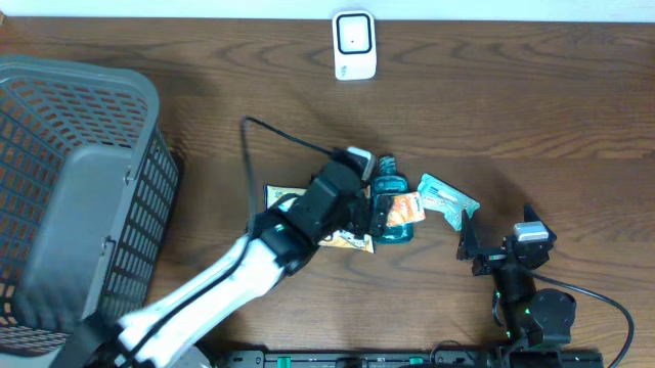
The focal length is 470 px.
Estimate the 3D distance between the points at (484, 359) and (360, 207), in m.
0.306
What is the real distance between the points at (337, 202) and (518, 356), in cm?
33.6
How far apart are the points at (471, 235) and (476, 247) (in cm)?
2.3
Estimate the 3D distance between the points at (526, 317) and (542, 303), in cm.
3.1
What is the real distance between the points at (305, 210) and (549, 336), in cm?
34.2
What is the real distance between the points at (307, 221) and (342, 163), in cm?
9.1
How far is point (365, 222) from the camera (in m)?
0.703
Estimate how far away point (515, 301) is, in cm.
68.3
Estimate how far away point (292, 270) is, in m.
0.576
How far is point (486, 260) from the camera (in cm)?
69.1
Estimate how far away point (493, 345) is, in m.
0.722
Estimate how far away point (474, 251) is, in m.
0.697
